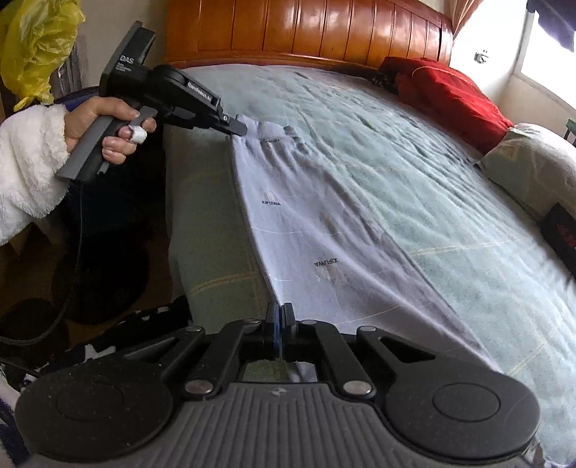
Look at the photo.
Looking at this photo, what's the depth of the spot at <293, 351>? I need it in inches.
3.7

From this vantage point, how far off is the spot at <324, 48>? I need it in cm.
89.5

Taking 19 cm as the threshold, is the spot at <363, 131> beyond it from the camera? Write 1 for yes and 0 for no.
1

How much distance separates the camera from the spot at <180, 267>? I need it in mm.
234

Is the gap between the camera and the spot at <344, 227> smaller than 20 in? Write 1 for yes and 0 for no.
1

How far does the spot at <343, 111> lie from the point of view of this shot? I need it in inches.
20.8

